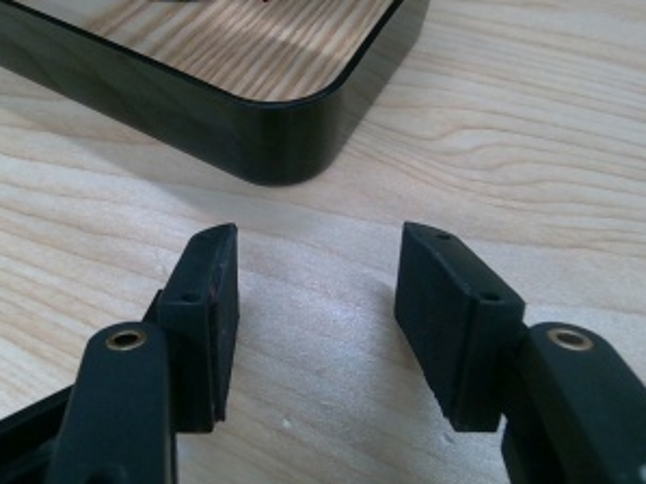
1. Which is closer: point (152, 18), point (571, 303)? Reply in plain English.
It looks like point (571, 303) is nearer.
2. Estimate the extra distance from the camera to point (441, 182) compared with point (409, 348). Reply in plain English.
About 2.4 centimetres.
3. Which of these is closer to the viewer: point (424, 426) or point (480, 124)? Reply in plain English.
Point (424, 426), it seems.
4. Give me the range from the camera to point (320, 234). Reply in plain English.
12.1 centimetres or so.
